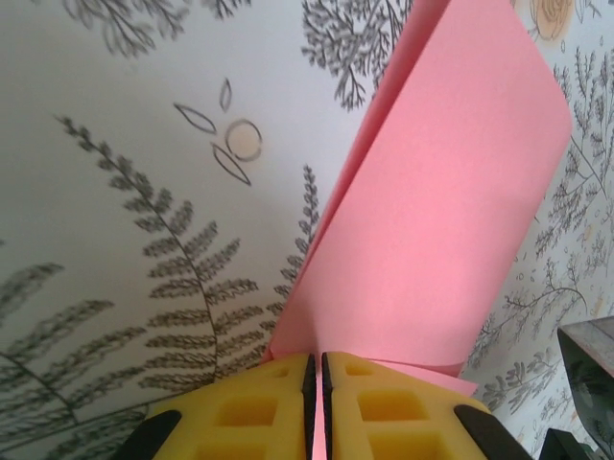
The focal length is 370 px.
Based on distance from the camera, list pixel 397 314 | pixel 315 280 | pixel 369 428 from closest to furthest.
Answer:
pixel 369 428, pixel 315 280, pixel 397 314

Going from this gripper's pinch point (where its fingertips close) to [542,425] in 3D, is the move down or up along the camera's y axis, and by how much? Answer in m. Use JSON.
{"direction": "down", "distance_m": 0.100}

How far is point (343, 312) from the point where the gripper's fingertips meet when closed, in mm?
15

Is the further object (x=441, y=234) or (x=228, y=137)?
(x=441, y=234)

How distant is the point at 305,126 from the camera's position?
77 millimetres

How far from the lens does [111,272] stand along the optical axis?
0.06 meters

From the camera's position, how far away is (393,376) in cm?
7.9

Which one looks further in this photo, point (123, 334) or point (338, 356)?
point (338, 356)

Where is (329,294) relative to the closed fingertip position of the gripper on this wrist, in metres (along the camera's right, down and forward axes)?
(0.003, -0.018, 0.000)

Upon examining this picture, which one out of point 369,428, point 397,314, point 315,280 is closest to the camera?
point 369,428

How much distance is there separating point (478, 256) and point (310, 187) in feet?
0.27

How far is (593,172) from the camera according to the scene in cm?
19.1

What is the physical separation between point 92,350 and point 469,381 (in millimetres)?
151

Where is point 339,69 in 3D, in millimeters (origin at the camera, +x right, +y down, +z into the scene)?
(6, -34, 78)

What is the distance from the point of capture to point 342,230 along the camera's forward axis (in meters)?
0.09

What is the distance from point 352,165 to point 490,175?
0.07m

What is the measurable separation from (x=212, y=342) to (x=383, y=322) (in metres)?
0.05

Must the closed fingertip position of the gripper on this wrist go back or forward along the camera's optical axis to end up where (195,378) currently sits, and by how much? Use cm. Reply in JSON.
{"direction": "back", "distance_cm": 1.8}

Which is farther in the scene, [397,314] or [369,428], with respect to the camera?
[397,314]

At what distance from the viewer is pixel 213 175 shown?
0.07 meters

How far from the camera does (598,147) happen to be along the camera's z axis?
7.35 inches

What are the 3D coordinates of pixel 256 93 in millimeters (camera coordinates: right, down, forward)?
(-10, -25, 68)

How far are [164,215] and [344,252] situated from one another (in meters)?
0.04

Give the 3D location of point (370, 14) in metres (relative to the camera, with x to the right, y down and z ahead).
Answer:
(0.013, -0.046, 0.080)

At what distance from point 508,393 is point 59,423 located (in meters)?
0.21

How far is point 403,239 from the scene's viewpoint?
0.11 meters

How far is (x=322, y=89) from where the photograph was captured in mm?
77
